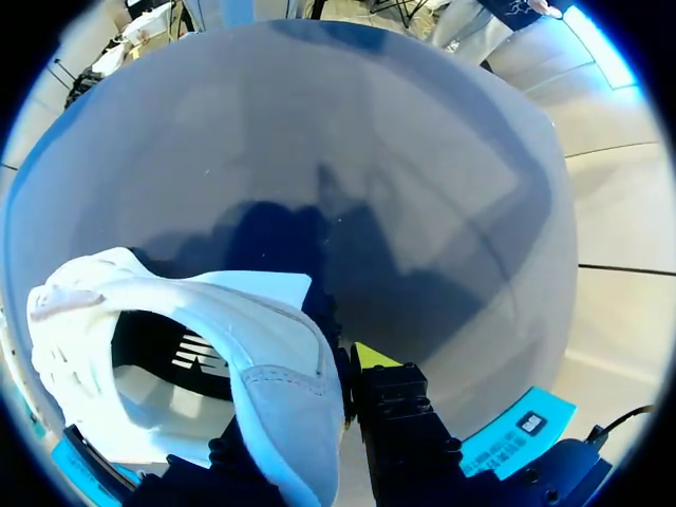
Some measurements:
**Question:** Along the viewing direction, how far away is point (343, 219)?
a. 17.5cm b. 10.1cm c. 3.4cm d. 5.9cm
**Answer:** a

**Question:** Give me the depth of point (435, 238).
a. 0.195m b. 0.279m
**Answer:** a

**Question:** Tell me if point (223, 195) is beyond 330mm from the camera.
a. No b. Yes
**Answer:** a

